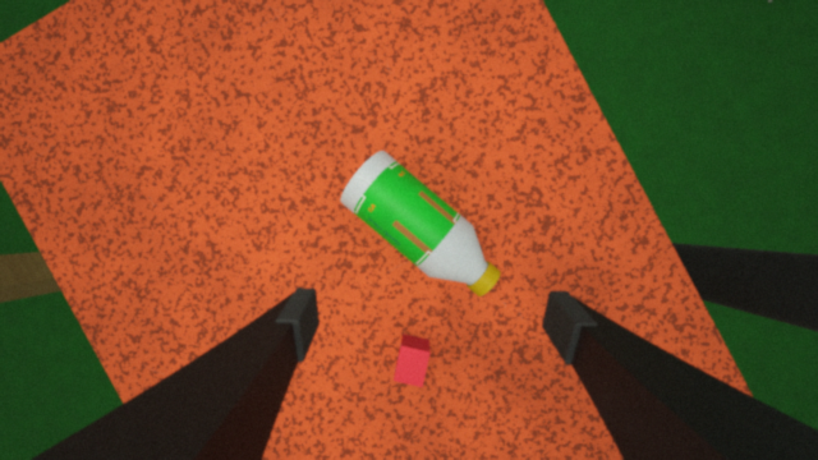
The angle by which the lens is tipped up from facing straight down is 2 deg.
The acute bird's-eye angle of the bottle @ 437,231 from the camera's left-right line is 40 deg.
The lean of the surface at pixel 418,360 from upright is 90 deg.
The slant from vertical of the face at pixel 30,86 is 90 deg.
